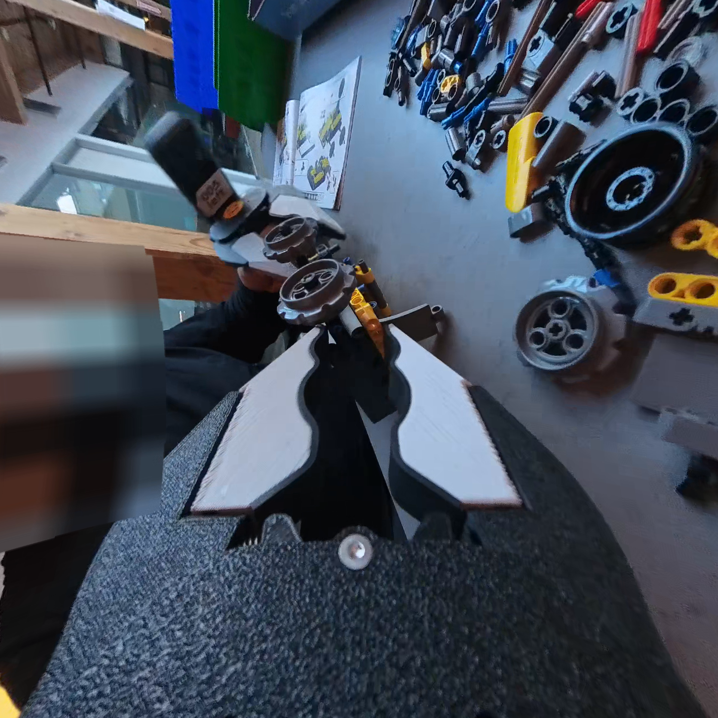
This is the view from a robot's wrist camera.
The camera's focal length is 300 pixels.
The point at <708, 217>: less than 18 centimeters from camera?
Yes

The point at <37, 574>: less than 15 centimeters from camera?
No

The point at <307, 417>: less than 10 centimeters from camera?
Yes

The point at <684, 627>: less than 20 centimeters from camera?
Yes

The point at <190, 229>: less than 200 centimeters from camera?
No

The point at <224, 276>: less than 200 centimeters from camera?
Yes

